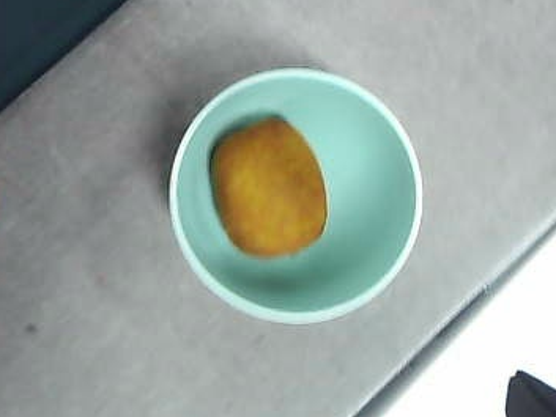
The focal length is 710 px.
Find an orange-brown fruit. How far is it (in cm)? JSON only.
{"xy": [268, 184], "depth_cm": 34.9}
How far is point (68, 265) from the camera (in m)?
0.39
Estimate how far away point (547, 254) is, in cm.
39.8
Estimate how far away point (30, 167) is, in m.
0.39
